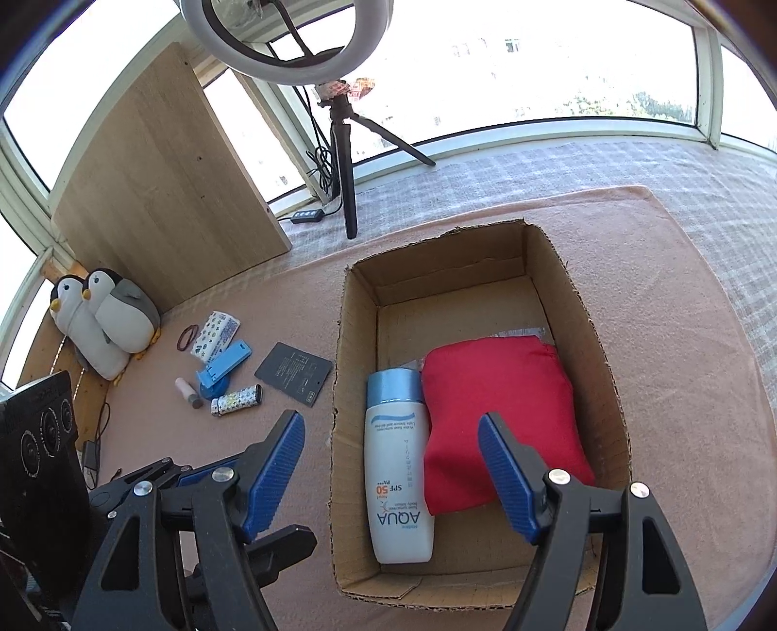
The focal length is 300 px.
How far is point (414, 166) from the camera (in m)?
0.453
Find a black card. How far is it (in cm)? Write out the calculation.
Position in the image: (297, 373)
Edges: (282, 391), (303, 351)
Apparent size = √((303 - 282)² + (391 - 351)²) = 45 px
Physical size ≈ 4.8 cm
Distance from the camera = focal length × physical size / apparent size = 300 × 4.8 / 45 = 32.0 cm
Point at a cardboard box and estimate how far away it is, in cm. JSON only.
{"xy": [467, 283], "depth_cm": 27.3}
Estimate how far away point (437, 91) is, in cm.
37.2
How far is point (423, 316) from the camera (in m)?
0.278
